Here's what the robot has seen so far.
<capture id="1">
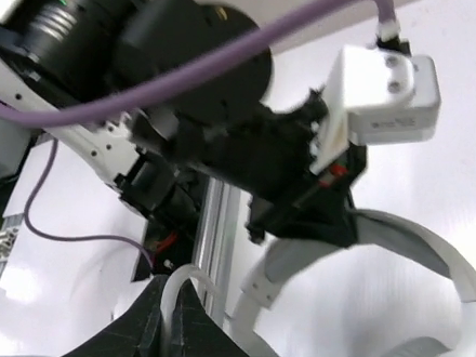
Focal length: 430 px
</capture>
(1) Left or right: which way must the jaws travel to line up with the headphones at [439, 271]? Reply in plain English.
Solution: From what I can see, right.
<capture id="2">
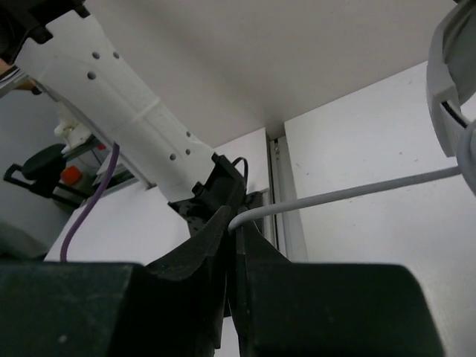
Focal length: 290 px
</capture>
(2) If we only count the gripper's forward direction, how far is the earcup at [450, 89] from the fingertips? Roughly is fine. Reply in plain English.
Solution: Roughly 3 cm ahead of the tips.
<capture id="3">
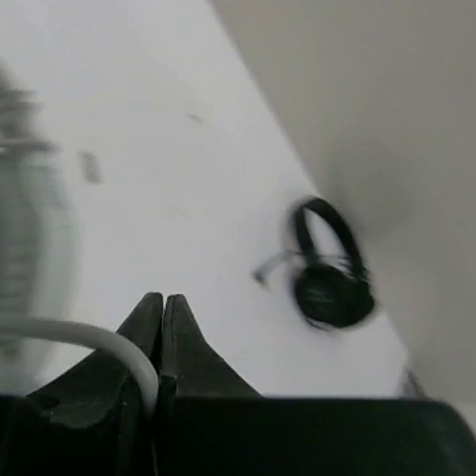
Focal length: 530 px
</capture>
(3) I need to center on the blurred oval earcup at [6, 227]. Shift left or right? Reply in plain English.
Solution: Left, as far as I can tell.
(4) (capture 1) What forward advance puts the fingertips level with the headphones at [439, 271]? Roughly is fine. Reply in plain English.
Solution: 7 cm more.
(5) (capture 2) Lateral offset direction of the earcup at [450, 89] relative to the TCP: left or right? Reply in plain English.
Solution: Going by the photo, right.
